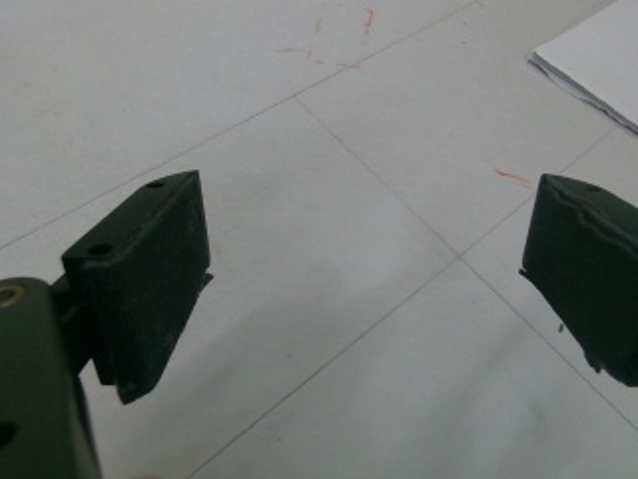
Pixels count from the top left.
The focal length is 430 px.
Checking the spot at x=511, y=284 against the spot at x=266, y=126, the farther from the camera turns out to be the spot at x=266, y=126.
Checking the spot at x=250, y=180 against the spot at x=196, y=44, the farther from the camera turns out to be the spot at x=196, y=44.
Checking the spot at x=186, y=98 against the spot at x=609, y=218, the farther from the camera turns out to be the spot at x=186, y=98.
The camera depth at the spot at x=553, y=164 is 161 millimeters.
Straight-line distance, the spot at x=511, y=284 to the spot at x=250, y=180: 95 millimeters.
The real-world distance between the spot at x=609, y=218 and the spot at x=196, y=44 is approximately 174 millimeters.
